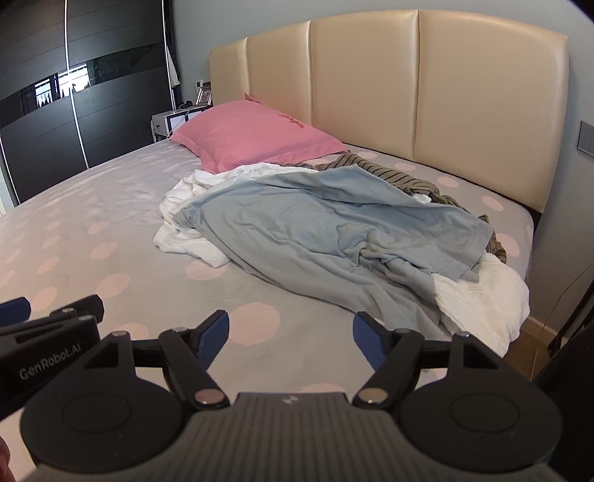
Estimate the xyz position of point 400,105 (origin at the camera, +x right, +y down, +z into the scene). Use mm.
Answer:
(360, -489, 799)

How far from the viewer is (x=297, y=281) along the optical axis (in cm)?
39.4

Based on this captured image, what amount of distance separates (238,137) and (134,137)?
6.281 ft

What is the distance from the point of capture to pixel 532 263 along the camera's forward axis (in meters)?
0.465

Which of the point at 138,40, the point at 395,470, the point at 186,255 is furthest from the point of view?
the point at 138,40

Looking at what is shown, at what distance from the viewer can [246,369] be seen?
300 millimetres

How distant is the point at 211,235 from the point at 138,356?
42.0cm

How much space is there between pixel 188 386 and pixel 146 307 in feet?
1.271

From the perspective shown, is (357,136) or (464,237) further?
(357,136)

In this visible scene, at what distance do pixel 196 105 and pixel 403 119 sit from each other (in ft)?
5.410

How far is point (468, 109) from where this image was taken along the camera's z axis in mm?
620

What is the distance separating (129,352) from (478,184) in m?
0.923

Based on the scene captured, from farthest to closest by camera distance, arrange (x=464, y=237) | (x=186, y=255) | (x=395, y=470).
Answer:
(x=186, y=255) → (x=464, y=237) → (x=395, y=470)

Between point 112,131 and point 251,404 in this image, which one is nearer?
point 251,404

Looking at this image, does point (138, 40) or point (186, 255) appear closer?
point (186, 255)

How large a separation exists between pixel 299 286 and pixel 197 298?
0.156 meters

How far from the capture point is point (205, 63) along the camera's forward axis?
5.665 ft

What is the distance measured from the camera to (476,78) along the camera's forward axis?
0.549 meters

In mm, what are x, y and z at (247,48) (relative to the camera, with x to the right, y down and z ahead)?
(-253, -1103, 1208)

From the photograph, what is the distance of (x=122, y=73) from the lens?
1.766 m

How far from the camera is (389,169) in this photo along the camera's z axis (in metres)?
0.481

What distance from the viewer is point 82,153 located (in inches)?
72.51

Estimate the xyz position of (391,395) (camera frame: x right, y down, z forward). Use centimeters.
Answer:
(2.4, 3.5, 5.8)
